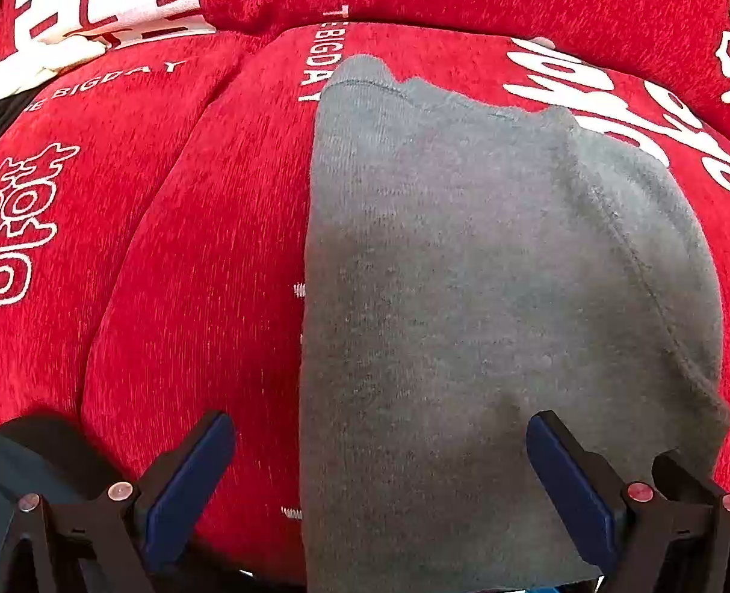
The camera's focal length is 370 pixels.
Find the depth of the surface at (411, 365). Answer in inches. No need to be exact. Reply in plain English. The surface at (411, 365) lies at roughly 5 in from the camera.
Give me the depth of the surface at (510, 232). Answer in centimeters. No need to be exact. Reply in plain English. The surface at (510, 232) is at a depth of 15 cm.
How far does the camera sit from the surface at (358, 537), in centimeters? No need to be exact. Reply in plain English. The camera is separated from the surface at (358, 537) by 11 cm.
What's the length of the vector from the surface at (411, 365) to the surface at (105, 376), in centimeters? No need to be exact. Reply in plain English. The surface at (411, 365) and the surface at (105, 376) are 19 cm apart.
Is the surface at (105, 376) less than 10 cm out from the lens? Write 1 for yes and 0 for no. 0
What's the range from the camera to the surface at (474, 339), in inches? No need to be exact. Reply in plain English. Along the camera's viewing axis, the surface at (474, 339) is 5 in out.
